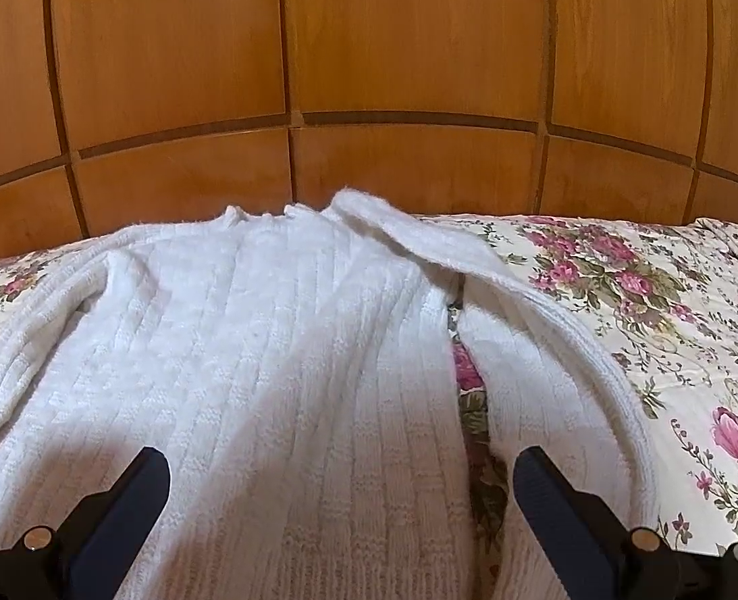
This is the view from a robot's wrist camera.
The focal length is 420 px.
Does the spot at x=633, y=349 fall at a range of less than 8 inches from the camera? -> No
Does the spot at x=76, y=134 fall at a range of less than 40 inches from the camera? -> Yes
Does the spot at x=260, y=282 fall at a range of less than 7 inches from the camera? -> No
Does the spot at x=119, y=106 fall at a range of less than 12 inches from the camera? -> No
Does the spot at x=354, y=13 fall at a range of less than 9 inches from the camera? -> No
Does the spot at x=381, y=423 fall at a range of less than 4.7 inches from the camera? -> No
